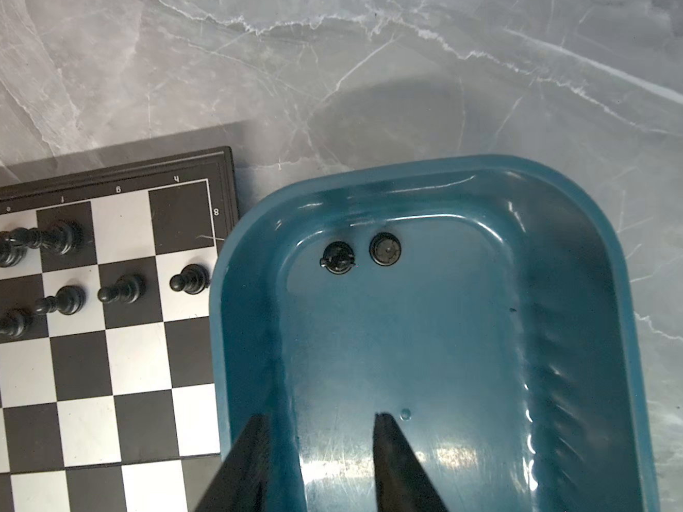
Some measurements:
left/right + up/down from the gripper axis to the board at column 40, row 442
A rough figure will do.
left by 6 inches, down by 4 inches
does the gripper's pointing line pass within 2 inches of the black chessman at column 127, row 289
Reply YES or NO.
NO
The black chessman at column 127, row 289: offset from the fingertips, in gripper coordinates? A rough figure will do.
left by 4 inches, down by 1 inch, forward by 4 inches
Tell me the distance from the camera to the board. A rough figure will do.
8 inches
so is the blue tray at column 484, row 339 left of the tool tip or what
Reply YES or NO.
NO
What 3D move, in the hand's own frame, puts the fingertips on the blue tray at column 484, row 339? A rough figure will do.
right by 4 inches, down by 2 inches, forward by 3 inches
